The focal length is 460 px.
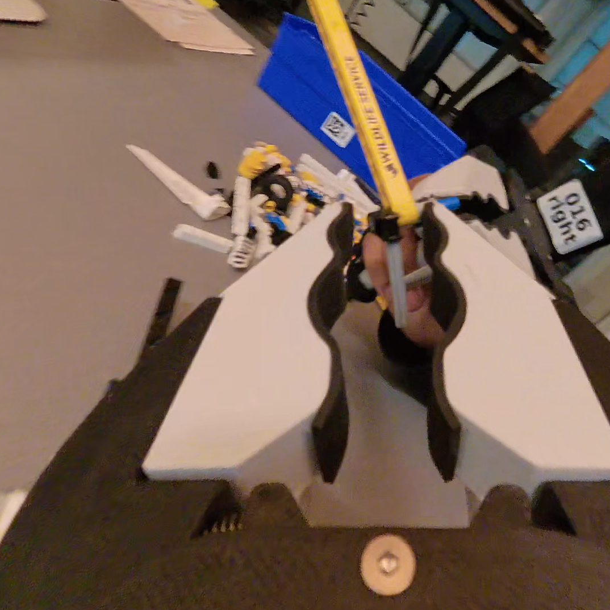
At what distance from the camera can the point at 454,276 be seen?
0.096 meters

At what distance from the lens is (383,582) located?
5.4cm

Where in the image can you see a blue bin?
(305, 74)

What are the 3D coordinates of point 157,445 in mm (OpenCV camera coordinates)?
(-20, 19, 75)

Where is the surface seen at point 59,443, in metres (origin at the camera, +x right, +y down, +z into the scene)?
(-0.095, 0.053, 0.218)

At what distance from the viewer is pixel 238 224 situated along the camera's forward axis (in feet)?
1.205

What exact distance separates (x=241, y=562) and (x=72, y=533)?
2.4cm

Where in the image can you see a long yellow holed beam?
(358,86)

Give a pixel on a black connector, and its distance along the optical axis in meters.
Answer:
(386,227), 0.144 meters

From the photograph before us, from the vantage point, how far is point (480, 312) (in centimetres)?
8.7

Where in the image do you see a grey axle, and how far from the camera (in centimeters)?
[396, 274], 15.9 centimeters

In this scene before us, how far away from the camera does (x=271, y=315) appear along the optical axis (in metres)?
0.094

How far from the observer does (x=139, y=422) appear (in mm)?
79

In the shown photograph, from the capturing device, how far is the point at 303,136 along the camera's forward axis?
0.605m

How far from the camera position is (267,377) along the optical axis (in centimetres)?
8.1

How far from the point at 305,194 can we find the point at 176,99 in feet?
0.521
